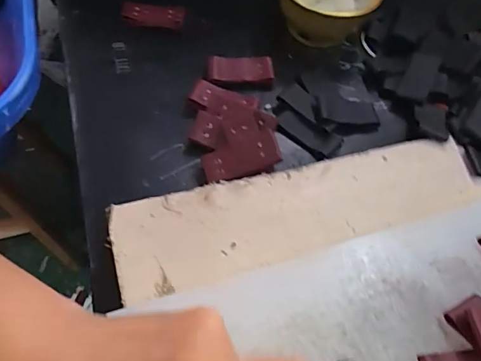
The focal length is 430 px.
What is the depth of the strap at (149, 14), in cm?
44.3
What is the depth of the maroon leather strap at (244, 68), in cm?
41.3
